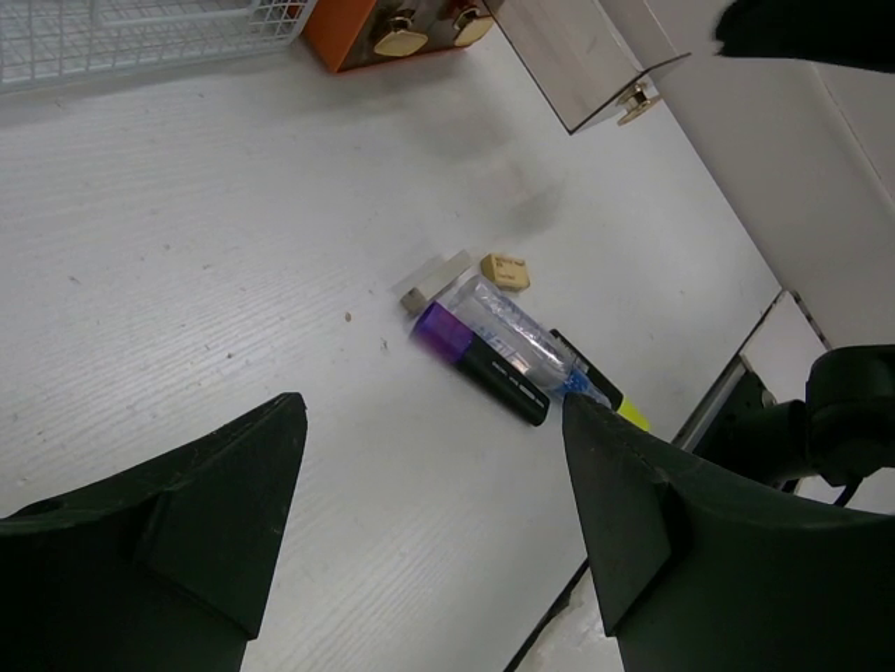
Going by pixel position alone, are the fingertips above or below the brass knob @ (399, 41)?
The fingertips appear below the brass knob @ (399, 41) in the image.

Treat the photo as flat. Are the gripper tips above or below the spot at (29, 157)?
The gripper tips appear below the spot at (29, 157) in the photo.

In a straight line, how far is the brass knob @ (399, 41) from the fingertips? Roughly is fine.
Something like 311 millimetres.

